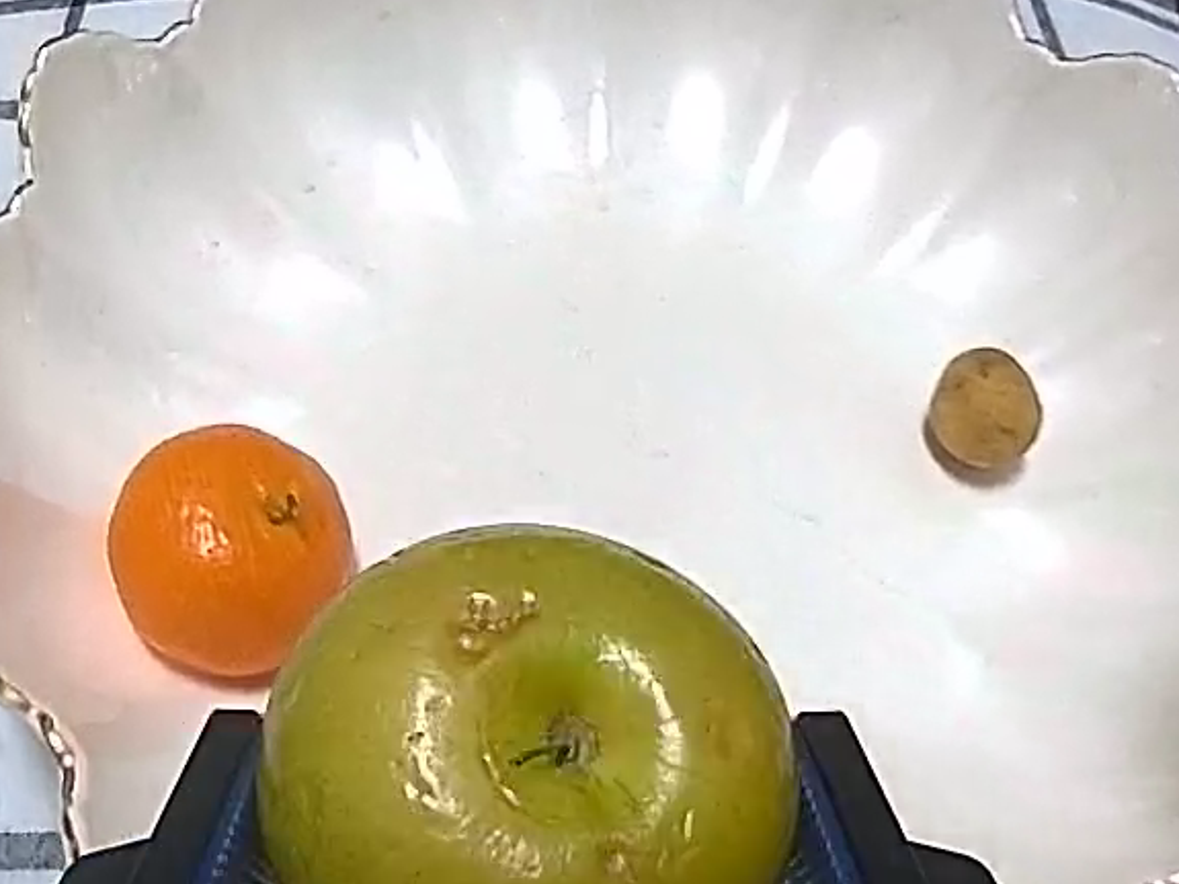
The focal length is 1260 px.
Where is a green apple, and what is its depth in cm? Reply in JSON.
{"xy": [530, 790], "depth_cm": 9.3}
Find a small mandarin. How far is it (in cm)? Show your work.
Position in the image: (230, 548)
Edges: (145, 644), (298, 452)
Apparent span = √((298 − 145)² + (644 − 452)²) = 246 px
Actual span ≈ 4.5 cm
Depth = focal length × actual span ÷ apparent span = 1260 × 4.5 ÷ 246 = 23.0 cm
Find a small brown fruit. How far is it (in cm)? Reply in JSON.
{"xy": [981, 411], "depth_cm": 26.0}
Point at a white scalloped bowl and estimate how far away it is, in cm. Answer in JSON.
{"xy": [642, 11], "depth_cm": 31.2}
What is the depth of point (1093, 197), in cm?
27.8
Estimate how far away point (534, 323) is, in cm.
29.7
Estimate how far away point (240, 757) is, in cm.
10.7
